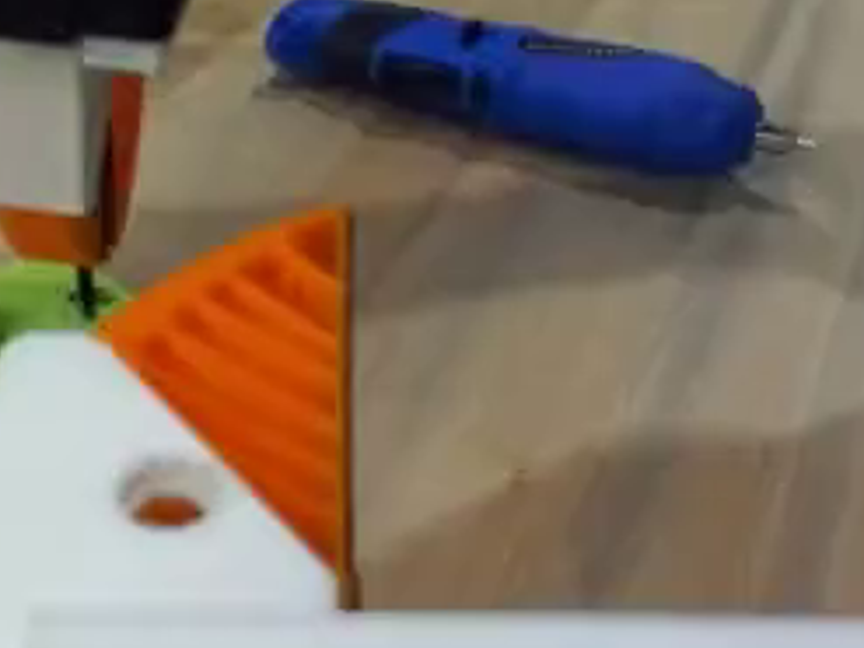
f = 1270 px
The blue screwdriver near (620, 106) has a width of 4 cm.
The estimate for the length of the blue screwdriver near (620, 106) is 23 cm.
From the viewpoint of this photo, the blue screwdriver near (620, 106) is 48 cm away.
